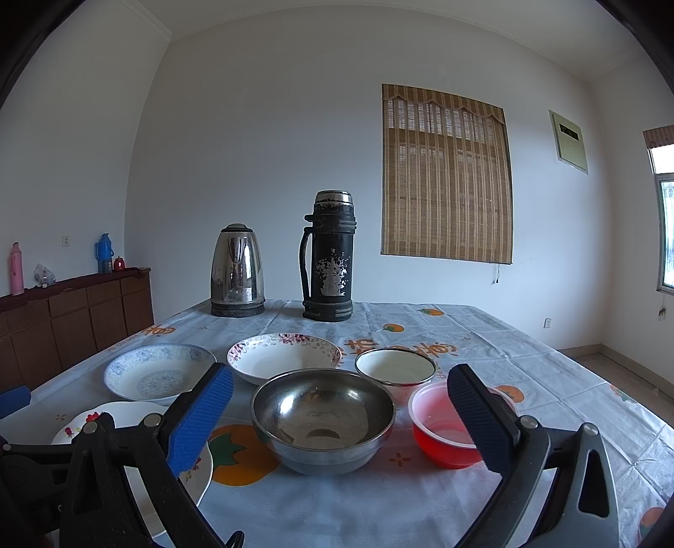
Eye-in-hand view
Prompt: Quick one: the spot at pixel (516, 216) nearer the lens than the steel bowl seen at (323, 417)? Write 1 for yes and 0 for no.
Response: 0

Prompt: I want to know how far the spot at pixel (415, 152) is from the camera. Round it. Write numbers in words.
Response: One hundred eighty centimetres

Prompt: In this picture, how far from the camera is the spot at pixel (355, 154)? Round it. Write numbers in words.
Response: One hundred seventy-eight centimetres

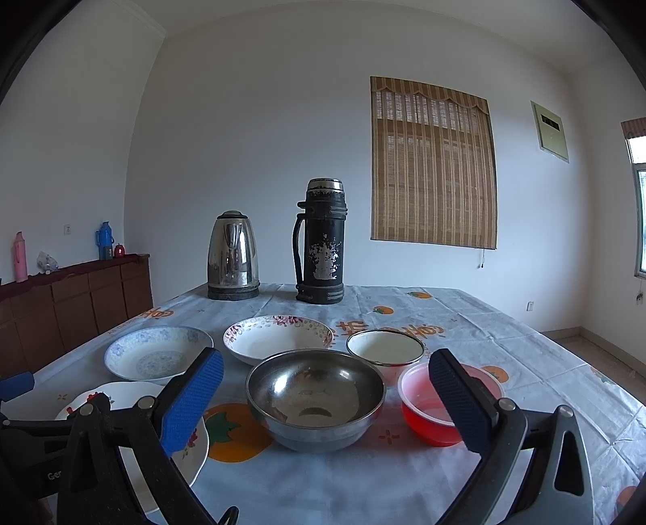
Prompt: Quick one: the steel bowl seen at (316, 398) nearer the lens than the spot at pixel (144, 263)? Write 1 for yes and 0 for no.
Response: 1

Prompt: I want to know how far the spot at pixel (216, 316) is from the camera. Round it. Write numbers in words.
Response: Fifty-one centimetres

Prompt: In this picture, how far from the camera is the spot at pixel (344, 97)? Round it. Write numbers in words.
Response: One hundred sixty-eight centimetres

